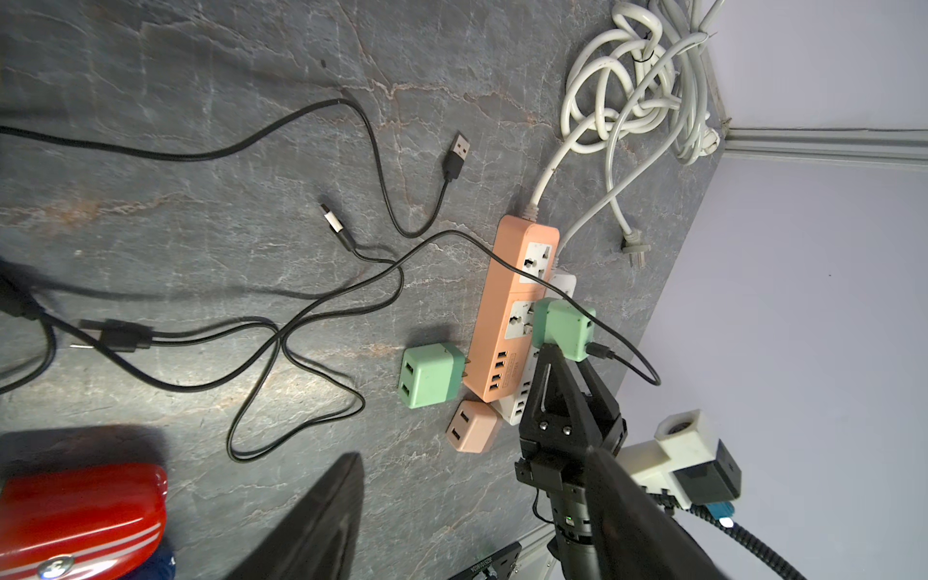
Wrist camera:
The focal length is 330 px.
How far is it, along the gripper's heading, from the fingertips to the orange power strip, in m? 0.190
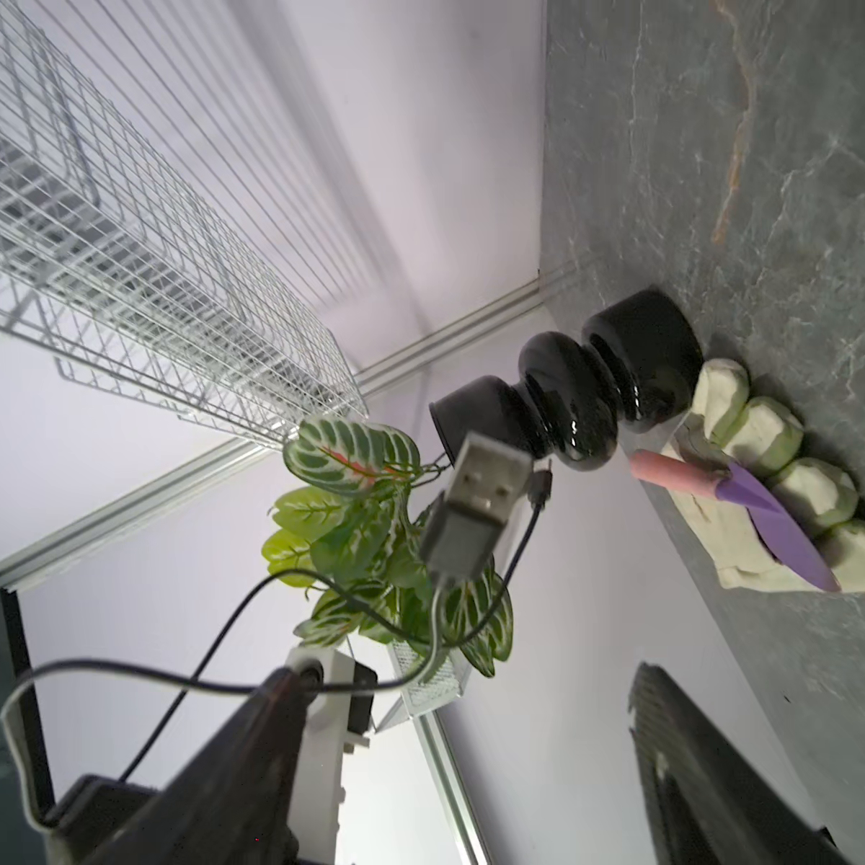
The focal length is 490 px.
How far is it, along the gripper's heading, from the fingertips to the potted plant, in m? 0.174
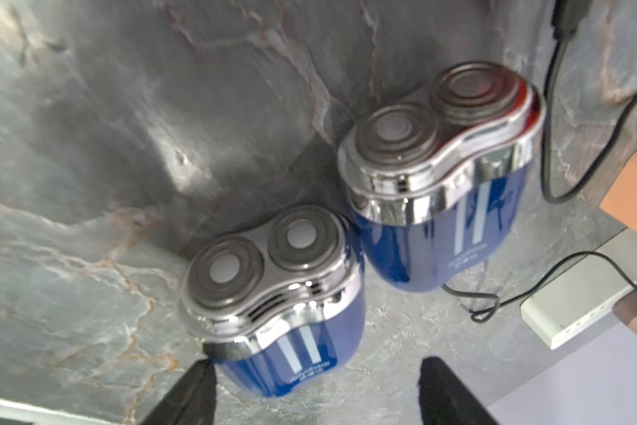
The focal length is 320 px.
How far is it, along the gripper's heading, from the fingertips to the white strip @ column 485, row 187, in m? 0.014
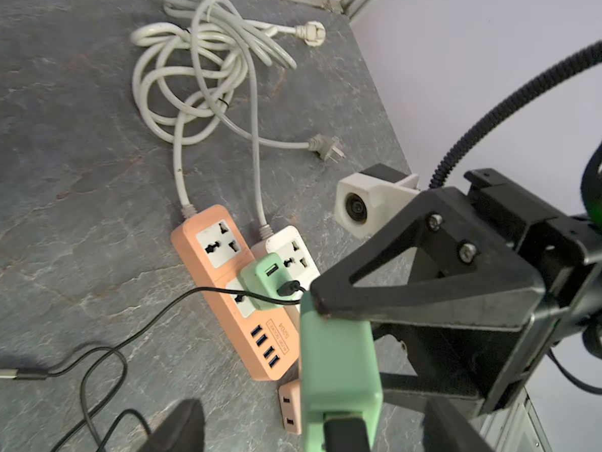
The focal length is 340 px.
How far is it, along the gripper's heading, from the fingertips to the green adapter @ column 339, row 362, in m? 0.016
